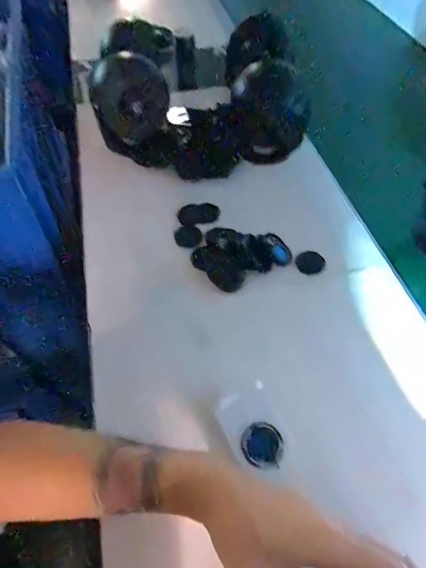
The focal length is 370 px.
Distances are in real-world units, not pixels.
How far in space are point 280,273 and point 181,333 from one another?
0.476 ft

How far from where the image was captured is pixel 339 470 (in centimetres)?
46.4

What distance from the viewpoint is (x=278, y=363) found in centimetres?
48.4

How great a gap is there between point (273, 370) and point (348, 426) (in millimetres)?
120

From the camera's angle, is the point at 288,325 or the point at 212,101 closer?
the point at 288,325

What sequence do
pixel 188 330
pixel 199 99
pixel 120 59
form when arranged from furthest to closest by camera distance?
pixel 199 99
pixel 120 59
pixel 188 330

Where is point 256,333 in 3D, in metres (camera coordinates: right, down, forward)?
(0.056, 0.064, 0.472)

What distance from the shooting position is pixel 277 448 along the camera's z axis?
340 mm

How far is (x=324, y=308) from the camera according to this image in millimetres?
475

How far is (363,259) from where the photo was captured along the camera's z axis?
0.471 metres

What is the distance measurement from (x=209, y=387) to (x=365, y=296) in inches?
9.17

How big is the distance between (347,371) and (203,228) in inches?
10.66

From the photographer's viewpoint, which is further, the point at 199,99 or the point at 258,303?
the point at 199,99

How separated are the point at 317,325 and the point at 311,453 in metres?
0.166

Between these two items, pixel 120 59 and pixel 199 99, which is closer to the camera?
pixel 120 59

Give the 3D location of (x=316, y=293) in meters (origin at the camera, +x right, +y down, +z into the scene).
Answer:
(0.133, 0.012, 0.469)

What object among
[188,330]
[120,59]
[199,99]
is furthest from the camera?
[199,99]

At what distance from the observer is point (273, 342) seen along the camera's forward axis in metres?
0.478

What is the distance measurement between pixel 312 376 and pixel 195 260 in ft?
0.718

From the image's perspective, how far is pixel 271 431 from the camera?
343 mm

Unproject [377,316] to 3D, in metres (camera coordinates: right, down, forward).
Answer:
(0.215, 0.042, 0.478)

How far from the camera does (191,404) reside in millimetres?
470

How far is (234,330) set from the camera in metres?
0.466
